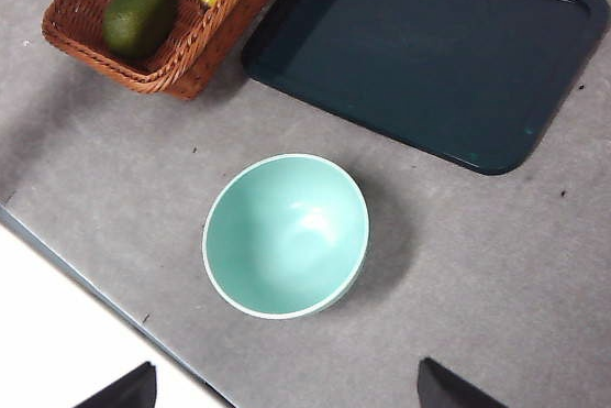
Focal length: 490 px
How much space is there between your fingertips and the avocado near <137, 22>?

It measures 43.3cm.

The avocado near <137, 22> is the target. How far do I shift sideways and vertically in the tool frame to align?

Shift 13.6cm left and 10.7cm up.

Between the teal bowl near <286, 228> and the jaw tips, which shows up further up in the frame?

The teal bowl near <286, 228> is further up in the frame.

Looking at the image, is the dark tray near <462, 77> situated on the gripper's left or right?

My answer: right.

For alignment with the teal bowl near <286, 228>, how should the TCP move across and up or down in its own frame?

Go 0.1cm left and 4.9cm down.

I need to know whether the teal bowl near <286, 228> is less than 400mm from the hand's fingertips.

yep

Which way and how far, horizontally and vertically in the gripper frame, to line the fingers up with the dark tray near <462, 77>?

You'd move 13.6cm right and 6.2cm up.

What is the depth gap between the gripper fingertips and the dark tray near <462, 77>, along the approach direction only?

Roughly 30.6cm ahead of the tips.

